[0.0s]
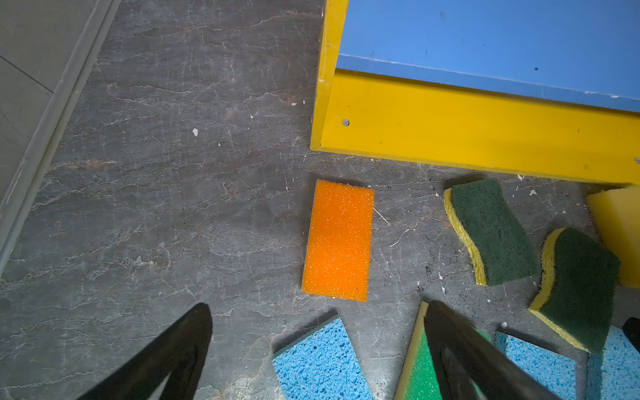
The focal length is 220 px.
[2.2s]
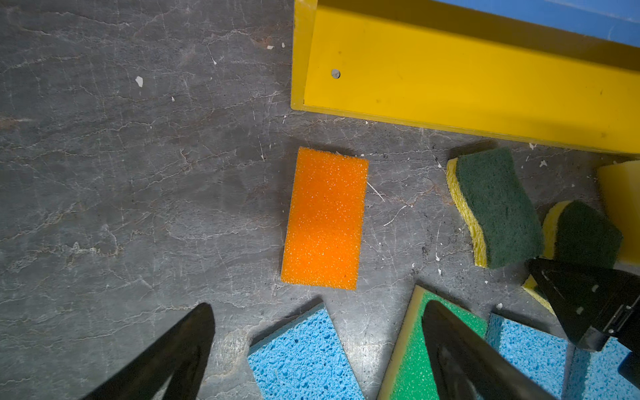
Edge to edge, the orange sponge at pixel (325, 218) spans 68 mm.
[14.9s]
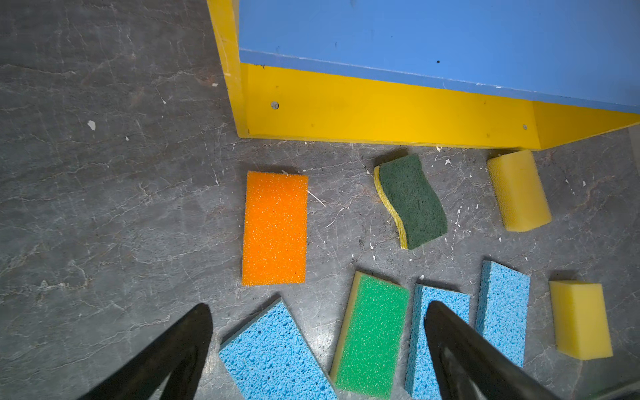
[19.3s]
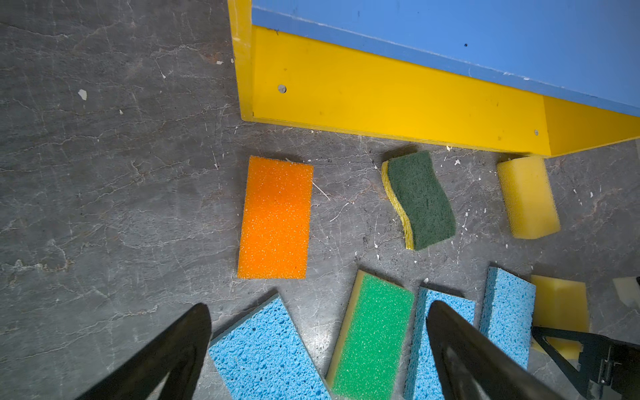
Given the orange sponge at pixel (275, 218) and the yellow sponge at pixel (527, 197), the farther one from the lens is the yellow sponge.
